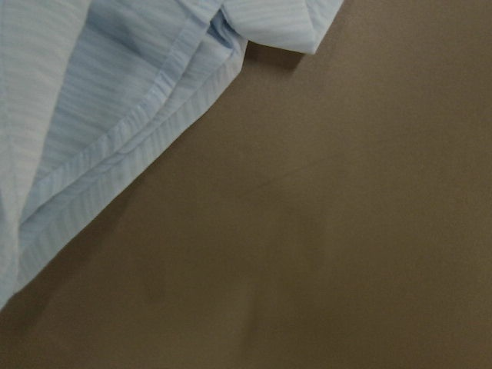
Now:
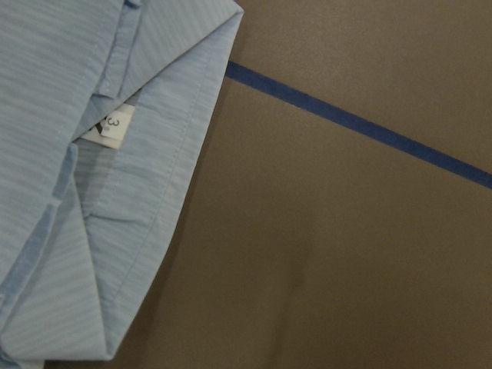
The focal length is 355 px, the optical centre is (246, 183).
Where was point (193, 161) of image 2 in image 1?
out of view
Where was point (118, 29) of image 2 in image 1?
out of view
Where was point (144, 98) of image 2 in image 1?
out of view
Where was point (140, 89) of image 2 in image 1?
out of view
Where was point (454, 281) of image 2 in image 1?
out of view
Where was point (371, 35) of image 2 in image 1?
out of view
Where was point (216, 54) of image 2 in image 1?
out of view
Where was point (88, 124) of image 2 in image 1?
out of view
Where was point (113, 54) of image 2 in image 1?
out of view
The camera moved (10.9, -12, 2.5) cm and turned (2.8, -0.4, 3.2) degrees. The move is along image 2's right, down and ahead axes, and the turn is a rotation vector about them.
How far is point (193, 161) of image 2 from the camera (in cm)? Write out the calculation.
Match in image 1: out of view, so can't triangulate
Depth by eye ~ 19.5 cm
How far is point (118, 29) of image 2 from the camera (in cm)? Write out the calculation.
Match in image 1: out of view, so can't triangulate
Depth by eye ~ 19.2 cm
